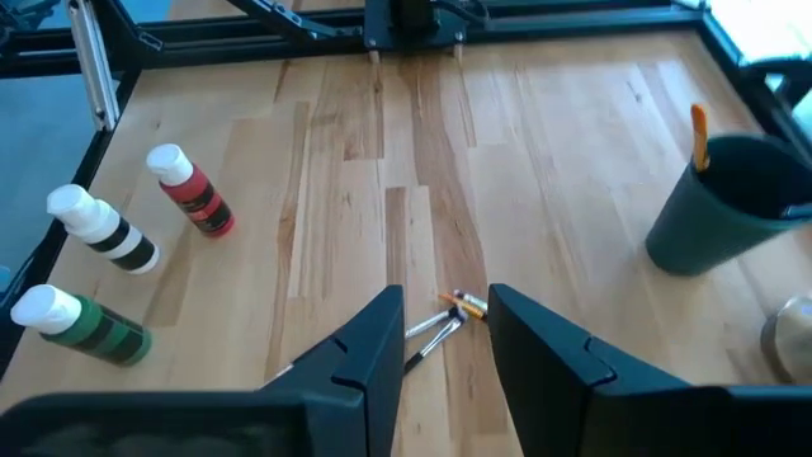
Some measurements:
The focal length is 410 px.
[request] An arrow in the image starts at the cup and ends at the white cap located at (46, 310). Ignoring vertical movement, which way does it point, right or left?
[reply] left
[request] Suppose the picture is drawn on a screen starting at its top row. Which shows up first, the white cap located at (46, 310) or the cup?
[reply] the cup
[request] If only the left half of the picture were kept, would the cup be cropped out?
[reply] yes
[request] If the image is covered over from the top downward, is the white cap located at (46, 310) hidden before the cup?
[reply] no
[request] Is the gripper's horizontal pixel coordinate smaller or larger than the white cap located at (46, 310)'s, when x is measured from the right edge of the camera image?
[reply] smaller
